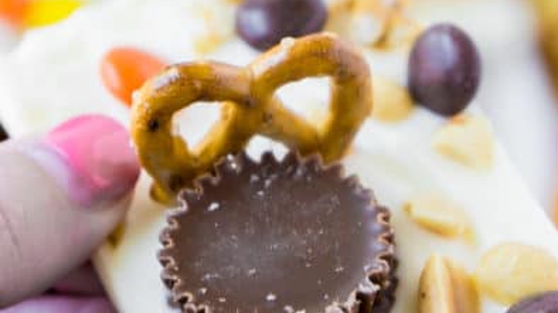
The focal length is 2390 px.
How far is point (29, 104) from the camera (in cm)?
32.6
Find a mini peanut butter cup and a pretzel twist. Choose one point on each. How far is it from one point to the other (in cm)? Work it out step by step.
Mini peanut butter cup: pixel (281, 259), depth ≈ 30.3 cm
Pretzel twist: pixel (248, 106), depth ≈ 30.6 cm
Offset across the image ≈ 2.0 cm
Depth offset = 30.6 - 30.3 = 0.3 cm
Total distance = √(offset across the image² + depth offset²) = √(2.0² + 0.3²) = 2.0 cm
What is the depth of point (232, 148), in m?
0.314
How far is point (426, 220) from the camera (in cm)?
31.4
